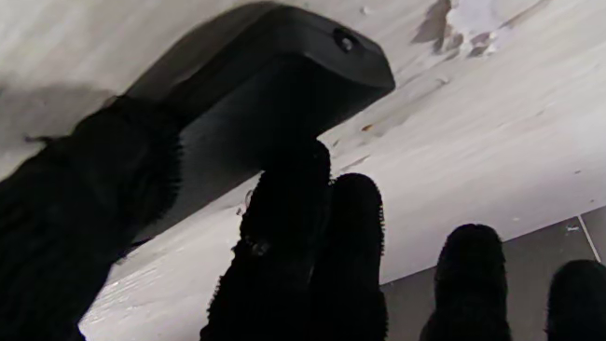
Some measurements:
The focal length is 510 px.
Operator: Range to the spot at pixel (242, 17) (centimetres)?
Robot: 8.9cm
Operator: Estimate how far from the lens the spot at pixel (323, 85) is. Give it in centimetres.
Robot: 9.7cm
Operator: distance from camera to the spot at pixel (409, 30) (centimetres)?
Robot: 10.7cm
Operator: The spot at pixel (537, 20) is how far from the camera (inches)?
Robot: 4.6in
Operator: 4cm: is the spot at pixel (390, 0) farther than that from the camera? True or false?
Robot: True
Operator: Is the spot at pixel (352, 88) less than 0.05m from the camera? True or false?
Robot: False
